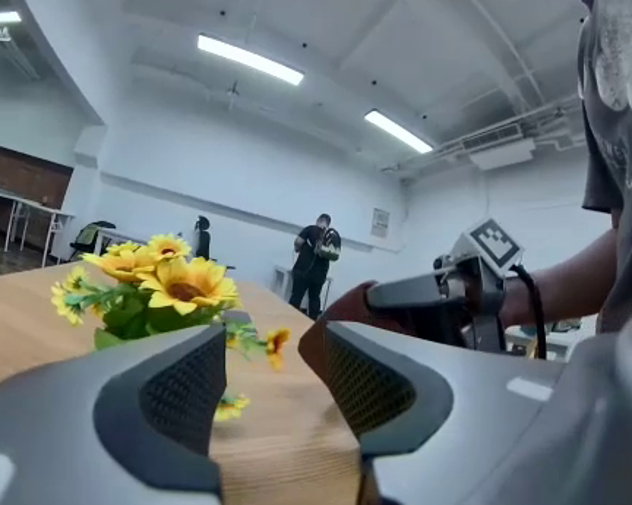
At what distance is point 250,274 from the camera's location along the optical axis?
3332 millimetres

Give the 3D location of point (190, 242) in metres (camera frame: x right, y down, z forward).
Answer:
(-1.803, -0.110, 2.876)

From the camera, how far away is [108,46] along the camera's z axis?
1129 millimetres

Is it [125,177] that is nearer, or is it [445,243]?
[125,177]

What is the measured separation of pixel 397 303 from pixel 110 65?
3544 mm

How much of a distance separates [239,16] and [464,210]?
437.3 centimetres

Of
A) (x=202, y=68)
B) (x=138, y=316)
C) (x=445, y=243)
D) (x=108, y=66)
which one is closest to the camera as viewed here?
(x=138, y=316)

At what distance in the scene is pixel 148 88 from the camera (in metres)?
2.165

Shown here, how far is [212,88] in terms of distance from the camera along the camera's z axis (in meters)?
2.353

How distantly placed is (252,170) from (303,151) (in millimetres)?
962

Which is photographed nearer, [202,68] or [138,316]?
[138,316]

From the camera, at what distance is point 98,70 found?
1.212 meters

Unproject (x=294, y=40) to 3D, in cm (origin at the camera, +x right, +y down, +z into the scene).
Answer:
(-15.7, -248.0, 188.4)

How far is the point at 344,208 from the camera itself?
3929 millimetres

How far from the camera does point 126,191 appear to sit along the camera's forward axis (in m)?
2.343

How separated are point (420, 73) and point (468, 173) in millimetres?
2108

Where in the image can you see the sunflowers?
(158, 284)

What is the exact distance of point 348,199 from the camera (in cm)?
395.5
